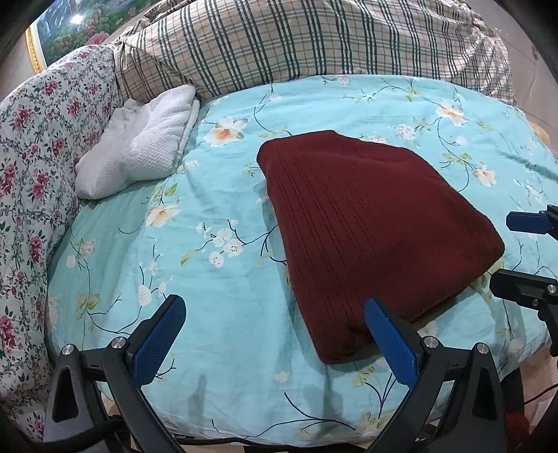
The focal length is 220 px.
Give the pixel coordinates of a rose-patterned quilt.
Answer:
[31,146]

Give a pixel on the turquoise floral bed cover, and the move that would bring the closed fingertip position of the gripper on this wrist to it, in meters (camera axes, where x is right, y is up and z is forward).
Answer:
(209,265), offset (-0.085, -0.004, 0.135)

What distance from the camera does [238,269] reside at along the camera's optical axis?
10.09 inches

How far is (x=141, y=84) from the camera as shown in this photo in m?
0.49

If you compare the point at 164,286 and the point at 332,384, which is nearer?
the point at 332,384

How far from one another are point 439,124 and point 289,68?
0.42 meters

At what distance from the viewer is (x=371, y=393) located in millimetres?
143

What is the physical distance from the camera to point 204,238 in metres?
0.29

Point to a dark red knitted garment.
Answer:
(370, 223)

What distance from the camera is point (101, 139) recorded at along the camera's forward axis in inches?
15.98

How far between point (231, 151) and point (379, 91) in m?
0.40

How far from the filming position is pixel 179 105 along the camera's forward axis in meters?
0.49

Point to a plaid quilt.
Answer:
(314, 45)

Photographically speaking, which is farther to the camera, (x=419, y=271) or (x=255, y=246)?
(x=255, y=246)

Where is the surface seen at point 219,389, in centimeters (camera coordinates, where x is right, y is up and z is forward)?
(-5.8, -15.8, 17.4)

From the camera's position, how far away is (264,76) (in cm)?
51.4

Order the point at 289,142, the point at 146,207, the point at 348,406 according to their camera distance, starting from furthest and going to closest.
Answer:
the point at 146,207, the point at 289,142, the point at 348,406

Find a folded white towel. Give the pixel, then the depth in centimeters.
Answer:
(143,157), 39.3 centimeters

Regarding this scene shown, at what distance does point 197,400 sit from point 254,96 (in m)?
0.67

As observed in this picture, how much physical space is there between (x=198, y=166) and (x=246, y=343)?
35.3cm

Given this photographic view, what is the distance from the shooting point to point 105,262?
1.013 feet

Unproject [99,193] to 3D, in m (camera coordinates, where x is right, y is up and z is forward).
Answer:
(-0.456, 0.108, 0.414)
